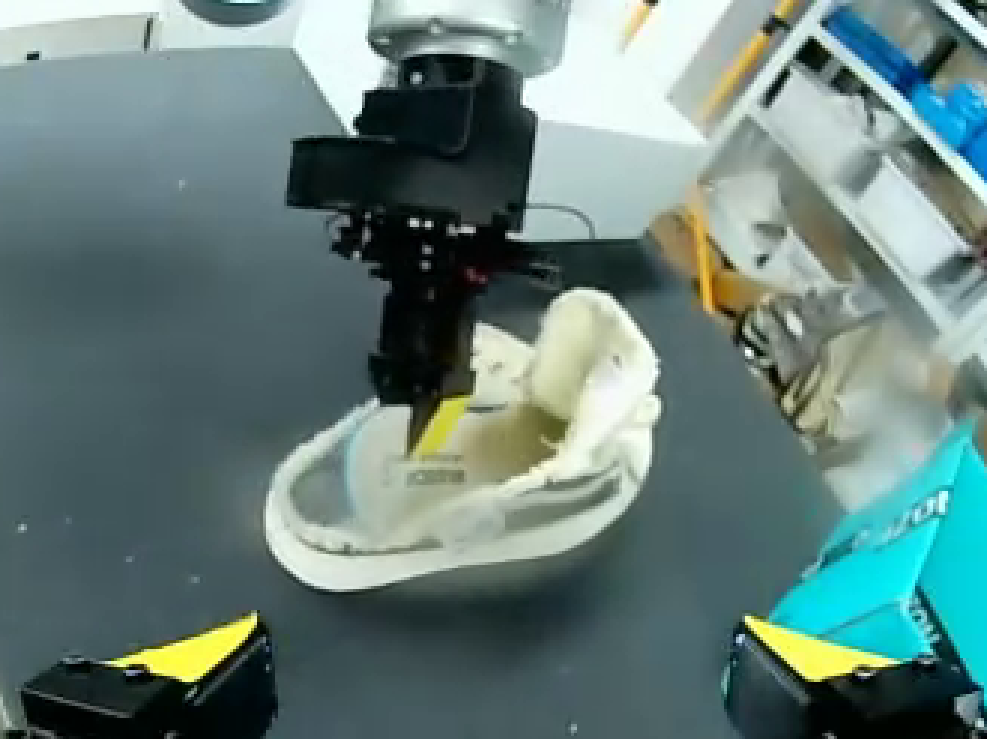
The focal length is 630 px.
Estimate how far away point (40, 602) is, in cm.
24.0
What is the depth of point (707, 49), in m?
1.939
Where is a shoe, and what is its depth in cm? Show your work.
Pixel: (581, 432)
Edge pixels: (306, 586), (653, 352)
Size in the image = √((653 - 306)² + (586 - 352)²) = 419 px
Physical size ≈ 22.3 cm
Depth = focal length · physical size / size in the image = 630 · 22.3 / 419 = 33.5 cm
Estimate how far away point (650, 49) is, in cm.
202.2
